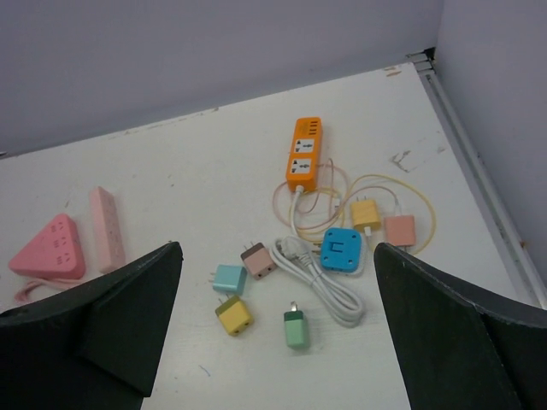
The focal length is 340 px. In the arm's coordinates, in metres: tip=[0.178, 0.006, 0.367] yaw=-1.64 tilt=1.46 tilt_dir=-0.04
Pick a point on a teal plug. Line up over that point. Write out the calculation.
Teal plug: pixel (297, 335)
Where the gripper would land: (346, 369)
Error right in the image ≈ -0.057 m
Error up in the image ≈ 0.038 m
Image right, in the arm's axes = (cos(yaw), sin(yaw)) = (cos(-1.64), sin(-1.64)) = (-0.069, -0.998)
Image up, in the arm's axes = (-sin(yaw), cos(yaw)) = (0.998, -0.069)
Move = error right · image right + error up · image up = -0.057 · (-0.069, -0.998) + 0.038 · (0.998, -0.069) = (0.042, 0.054) m
Goal = tip + move = (0.178, 0.006) + (0.042, 0.054) = (0.220, 0.060) m
Distance to move = √(0.042² + 0.054²) = 0.068 m
Lined up to begin with (within 0.02 m)? 0.068 ≥ 0.02, so no
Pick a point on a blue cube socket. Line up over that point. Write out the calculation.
Blue cube socket: pixel (340, 248)
Where the gripper would land: (346, 369)
Error right in the image ≈ 0.010 m
Error up in the image ≈ 0.160 m
Image right, in the arm's axes = (cos(yaw), sin(yaw)) = (cos(-1.64), sin(-1.64)) = (-0.069, -0.998)
Image up, in the arm's axes = (-sin(yaw), cos(yaw)) = (0.998, -0.069)
Move = error right · image right + error up · image up = 0.010 · (-0.069, -0.998) + 0.160 · (0.998, -0.069) = (0.159, -0.021) m
Goal = tip + move = (0.178, 0.006) + (0.159, -0.021) = (0.337, -0.015) m
Distance to move = √(0.159² + (-0.021)²) = 0.160 m
Lined up to begin with (within 0.02 m)? 0.160 ≥ 0.02, so no
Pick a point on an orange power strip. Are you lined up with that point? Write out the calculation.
Orange power strip: pixel (302, 166)
Where the gripper would land: (346, 369)
Error right in the image ≈ -0.039 m
Error up in the image ≈ 0.316 m
Image right, in the arm's axes = (cos(yaw), sin(yaw)) = (cos(-1.64), sin(-1.64)) = (-0.069, -0.998)
Image up, in the arm's axes = (-sin(yaw), cos(yaw)) = (0.998, -0.069)
Move = error right · image right + error up · image up = -0.039 · (-0.069, -0.998) + 0.316 · (0.998, -0.069) = (0.318, 0.017) m
Goal = tip + move = (0.178, 0.006) + (0.318, 0.017) = (0.496, 0.023) m
Distance to move = √(0.318² + 0.017²) = 0.318 m
Lined up (within 0.02 m)? 0.318 ≥ 0.02, so no
